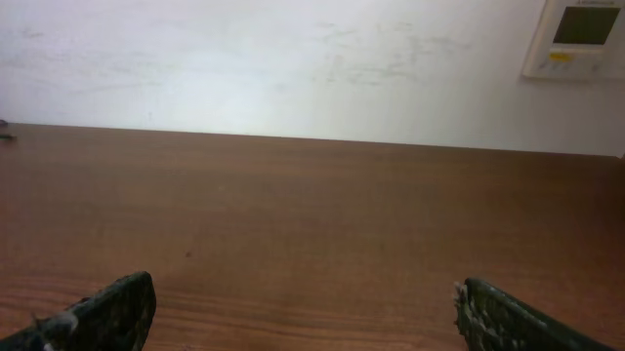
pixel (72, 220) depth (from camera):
15.1 inches
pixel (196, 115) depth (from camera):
24.5 inches
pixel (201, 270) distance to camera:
12.7 inches
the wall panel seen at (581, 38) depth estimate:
19.9 inches
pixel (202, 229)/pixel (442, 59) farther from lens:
pixel (442, 59)
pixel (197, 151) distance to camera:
22.0 inches
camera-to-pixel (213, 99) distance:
23.8 inches
